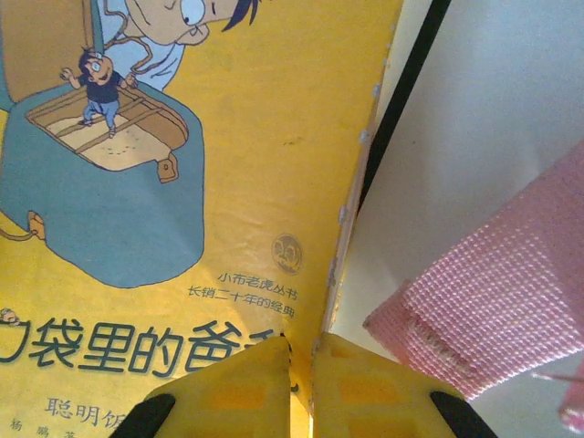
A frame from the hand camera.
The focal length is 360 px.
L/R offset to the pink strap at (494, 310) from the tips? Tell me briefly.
For the pink strap at (494, 310): 1.4 in right.
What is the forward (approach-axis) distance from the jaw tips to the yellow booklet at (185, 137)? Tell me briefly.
0.9 in more.
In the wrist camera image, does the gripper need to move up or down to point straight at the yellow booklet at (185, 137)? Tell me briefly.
It has to go up to point at the yellow booklet at (185, 137).
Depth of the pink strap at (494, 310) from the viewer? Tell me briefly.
Approximately 2.7 in.
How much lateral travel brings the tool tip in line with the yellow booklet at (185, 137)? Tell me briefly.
Close to 1.1 in left.
